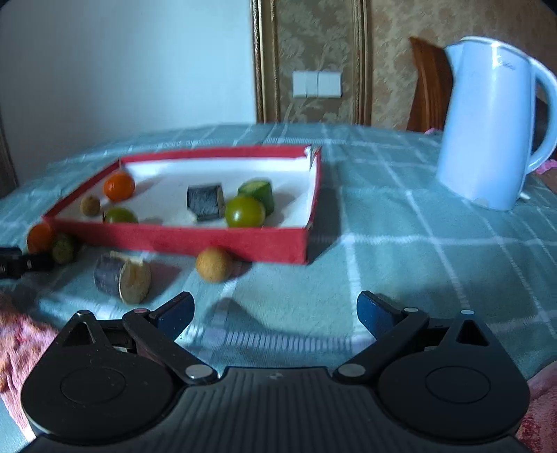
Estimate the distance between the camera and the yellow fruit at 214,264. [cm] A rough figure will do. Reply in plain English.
About 18cm from the camera.
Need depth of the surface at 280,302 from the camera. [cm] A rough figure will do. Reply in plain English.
The depth is 17cm.
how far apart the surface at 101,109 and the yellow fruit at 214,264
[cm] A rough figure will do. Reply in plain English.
Looks like 101cm.
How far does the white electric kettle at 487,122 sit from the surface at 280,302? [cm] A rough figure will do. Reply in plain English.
They're about 33cm apart.
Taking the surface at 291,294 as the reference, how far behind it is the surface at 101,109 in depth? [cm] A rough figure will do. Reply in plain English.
Depth difference is 59cm.
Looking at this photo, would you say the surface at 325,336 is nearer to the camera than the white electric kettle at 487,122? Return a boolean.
True
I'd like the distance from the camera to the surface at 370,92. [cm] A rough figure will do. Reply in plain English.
Looks like 85cm.
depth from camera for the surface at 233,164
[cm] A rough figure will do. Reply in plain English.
Looks like 35cm.
